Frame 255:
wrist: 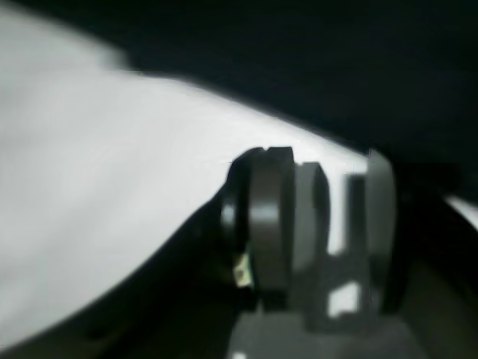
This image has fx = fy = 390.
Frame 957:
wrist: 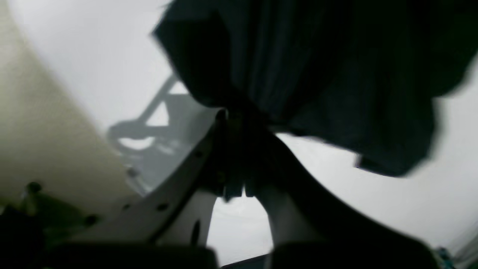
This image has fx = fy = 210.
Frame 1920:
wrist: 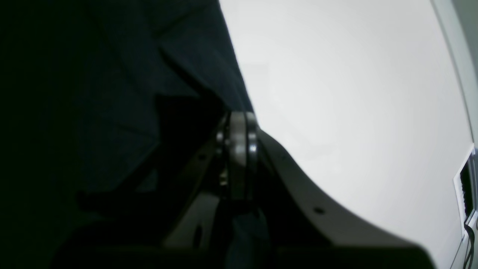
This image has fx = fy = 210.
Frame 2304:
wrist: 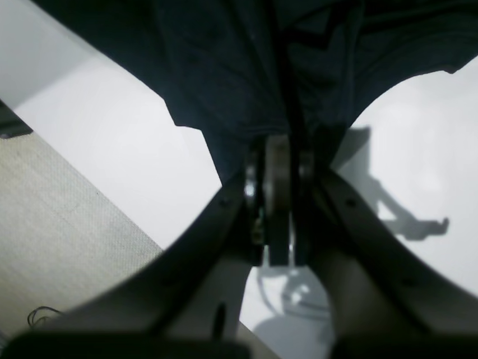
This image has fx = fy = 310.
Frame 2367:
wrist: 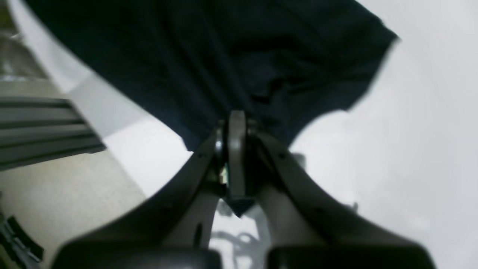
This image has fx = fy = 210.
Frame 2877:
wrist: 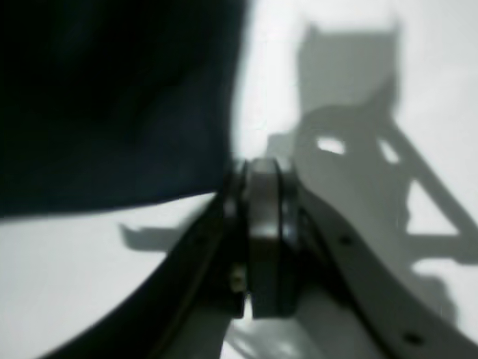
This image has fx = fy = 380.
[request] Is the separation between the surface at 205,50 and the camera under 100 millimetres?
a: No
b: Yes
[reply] a
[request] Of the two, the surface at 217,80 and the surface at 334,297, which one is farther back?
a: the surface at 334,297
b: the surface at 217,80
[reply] b
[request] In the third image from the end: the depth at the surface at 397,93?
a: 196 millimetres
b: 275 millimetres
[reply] a
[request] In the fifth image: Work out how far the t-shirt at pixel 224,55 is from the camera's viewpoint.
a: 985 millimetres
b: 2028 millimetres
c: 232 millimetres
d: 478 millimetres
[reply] c
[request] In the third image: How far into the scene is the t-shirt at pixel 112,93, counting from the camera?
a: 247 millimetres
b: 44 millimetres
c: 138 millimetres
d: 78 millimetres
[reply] c
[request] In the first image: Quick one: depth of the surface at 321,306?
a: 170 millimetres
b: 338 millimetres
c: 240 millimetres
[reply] a
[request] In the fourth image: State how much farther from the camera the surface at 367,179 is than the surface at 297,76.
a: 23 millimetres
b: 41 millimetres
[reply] b
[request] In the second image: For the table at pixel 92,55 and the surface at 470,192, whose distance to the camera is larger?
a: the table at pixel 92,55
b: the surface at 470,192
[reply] b
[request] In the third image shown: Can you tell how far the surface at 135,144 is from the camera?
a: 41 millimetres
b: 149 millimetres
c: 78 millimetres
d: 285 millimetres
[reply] b
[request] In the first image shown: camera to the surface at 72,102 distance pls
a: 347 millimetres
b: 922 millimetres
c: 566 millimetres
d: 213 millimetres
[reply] d
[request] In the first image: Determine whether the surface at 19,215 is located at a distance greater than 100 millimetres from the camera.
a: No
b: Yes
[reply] b
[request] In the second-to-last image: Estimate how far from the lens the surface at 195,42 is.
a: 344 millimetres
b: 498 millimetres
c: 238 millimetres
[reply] c
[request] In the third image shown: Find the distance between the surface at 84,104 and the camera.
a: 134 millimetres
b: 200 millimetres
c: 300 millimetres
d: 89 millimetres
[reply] a
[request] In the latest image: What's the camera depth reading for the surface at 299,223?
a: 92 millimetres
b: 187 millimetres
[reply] a
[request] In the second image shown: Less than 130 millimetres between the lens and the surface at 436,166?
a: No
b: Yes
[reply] a
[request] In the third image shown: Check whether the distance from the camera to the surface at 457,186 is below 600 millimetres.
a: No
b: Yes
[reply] b
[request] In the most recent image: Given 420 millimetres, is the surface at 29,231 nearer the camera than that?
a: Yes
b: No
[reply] a
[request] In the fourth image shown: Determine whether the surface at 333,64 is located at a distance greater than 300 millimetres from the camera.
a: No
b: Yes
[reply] a
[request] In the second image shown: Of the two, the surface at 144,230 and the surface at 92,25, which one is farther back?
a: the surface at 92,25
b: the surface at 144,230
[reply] a
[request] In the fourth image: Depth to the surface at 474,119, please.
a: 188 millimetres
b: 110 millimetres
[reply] a
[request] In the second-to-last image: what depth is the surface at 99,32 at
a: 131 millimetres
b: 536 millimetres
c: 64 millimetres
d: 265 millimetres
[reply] d
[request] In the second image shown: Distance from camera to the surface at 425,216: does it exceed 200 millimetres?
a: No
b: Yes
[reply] b
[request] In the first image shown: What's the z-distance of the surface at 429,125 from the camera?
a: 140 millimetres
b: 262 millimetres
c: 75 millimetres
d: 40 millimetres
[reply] a
